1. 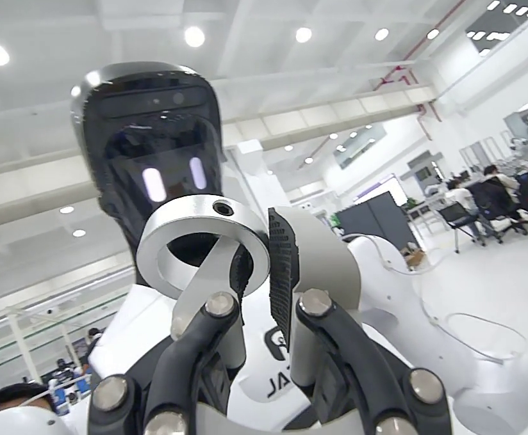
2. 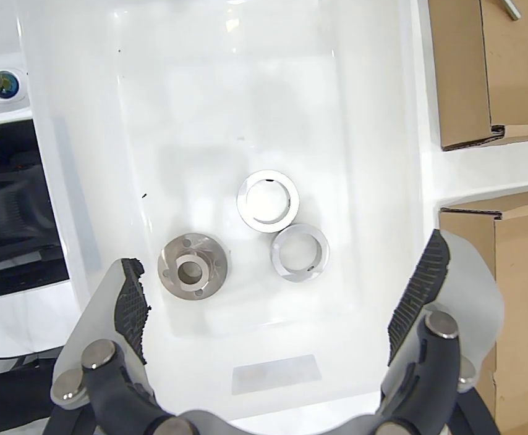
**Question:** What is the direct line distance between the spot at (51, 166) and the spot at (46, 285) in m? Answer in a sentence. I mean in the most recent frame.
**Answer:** The distance is about 0.56 meters.

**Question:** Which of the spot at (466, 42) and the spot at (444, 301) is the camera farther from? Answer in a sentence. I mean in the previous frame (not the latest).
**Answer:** The more distant is the spot at (466, 42).

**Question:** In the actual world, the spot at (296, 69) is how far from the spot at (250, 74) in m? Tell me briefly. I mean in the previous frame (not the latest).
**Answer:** Estimated: 0.84 meters.

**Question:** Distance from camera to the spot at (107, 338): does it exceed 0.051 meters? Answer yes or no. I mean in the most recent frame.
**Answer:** yes

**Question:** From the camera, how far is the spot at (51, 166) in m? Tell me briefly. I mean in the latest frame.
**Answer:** Looks like 0.16 meters.

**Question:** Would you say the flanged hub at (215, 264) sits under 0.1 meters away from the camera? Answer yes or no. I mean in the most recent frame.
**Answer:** no

